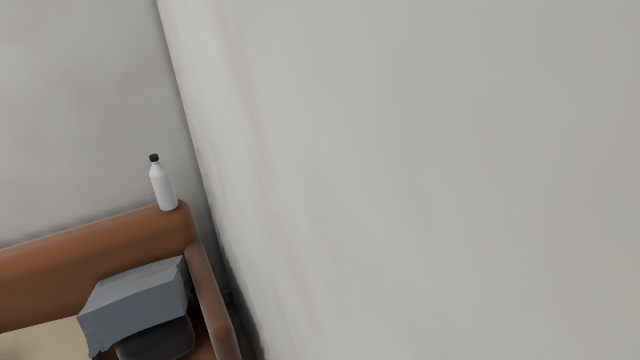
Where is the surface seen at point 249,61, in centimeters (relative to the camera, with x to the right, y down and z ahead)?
(-9.7, -16.4, 67.1)

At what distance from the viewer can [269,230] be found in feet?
2.991

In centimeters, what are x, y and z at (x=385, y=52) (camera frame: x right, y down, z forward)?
(4.3, -8.3, 31.8)

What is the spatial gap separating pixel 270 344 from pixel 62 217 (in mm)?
1015

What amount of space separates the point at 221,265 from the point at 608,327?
87.33 inches

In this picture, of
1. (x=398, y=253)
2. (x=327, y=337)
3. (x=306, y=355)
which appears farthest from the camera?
(x=306, y=355)

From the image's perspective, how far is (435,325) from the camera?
36.7 centimetres

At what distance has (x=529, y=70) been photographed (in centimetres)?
20.8

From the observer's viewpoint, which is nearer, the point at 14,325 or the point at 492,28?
the point at 492,28

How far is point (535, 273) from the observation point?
0.797 ft

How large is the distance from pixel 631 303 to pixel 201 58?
101.7 centimetres

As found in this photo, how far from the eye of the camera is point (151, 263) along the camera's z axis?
1898 mm

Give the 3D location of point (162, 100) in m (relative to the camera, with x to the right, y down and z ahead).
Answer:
(-0.594, -0.300, 1.835)

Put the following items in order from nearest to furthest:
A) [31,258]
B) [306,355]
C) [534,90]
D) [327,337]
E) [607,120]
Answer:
[607,120] < [534,90] < [327,337] < [306,355] < [31,258]

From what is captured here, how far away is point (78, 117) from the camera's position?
174.2cm

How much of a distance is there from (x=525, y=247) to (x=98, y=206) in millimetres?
1952

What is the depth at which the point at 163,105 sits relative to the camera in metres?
1.845

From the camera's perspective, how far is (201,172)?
1996 millimetres

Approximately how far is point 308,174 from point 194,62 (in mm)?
764

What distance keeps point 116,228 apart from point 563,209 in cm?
184.4

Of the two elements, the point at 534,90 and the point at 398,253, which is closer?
the point at 534,90

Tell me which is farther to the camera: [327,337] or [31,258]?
[31,258]

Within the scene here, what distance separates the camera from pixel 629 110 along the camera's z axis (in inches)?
6.73
